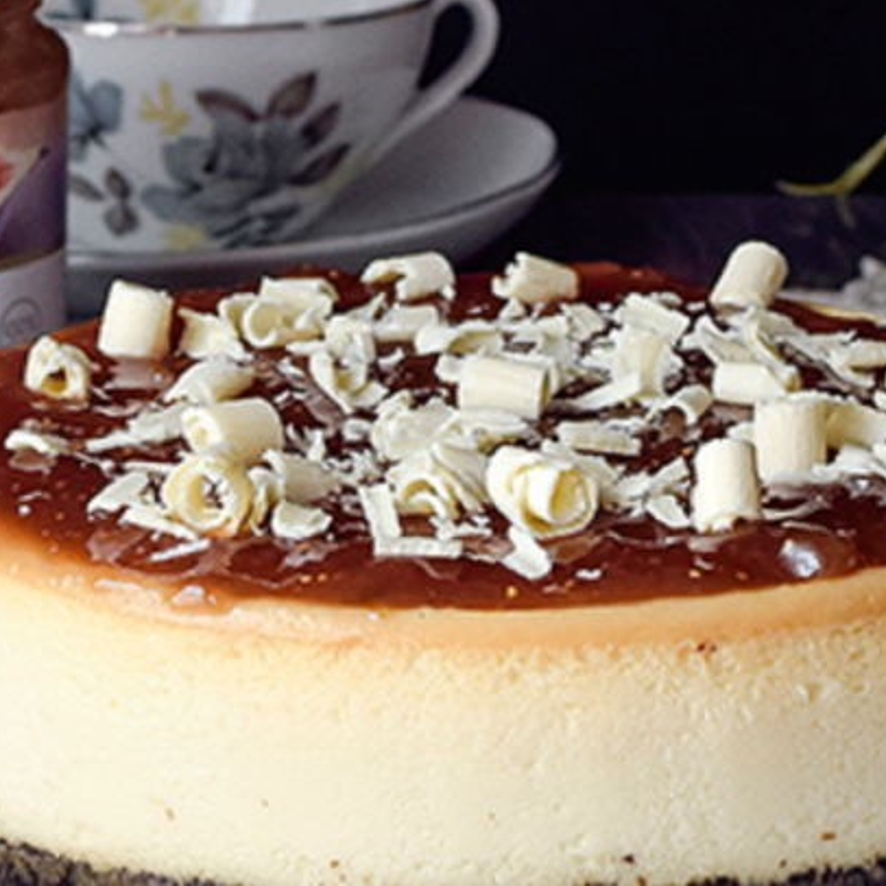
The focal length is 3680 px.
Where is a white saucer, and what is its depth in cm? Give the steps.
Pixel: (378, 208)
Edges: (68, 302), (557, 149)
Span in the image = sqrt((557 - 68)**2 + (302 - 149)**2) = 512 px
Actual span ~ 11.0 cm
Distance = focal length * actual span / span in the image = 3680 * 11.0 / 512 = 79.1 cm
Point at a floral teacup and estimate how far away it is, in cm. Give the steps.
Pixel: (238, 86)
Edges: (68, 129), (494, 14)
Span in the image = sqrt((494 - 68)**2 + (129 - 14)**2) = 441 px
Actual span ~ 9.0 cm
Distance = focal length * actual span / span in the image = 3680 * 9.0 / 441 = 75.1 cm
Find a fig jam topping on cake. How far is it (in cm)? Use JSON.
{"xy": [492, 439], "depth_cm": 52.4}
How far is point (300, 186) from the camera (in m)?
0.763
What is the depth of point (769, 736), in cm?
49.0
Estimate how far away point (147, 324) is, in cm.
56.8
